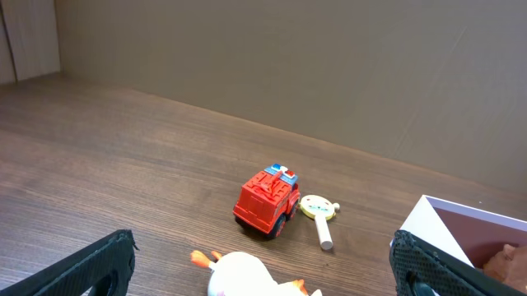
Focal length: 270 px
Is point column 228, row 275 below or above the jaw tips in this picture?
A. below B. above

A.

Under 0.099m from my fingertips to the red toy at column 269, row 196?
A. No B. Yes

A.

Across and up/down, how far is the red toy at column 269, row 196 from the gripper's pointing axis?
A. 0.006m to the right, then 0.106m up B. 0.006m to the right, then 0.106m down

B.

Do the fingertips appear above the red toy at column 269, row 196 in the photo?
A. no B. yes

A.

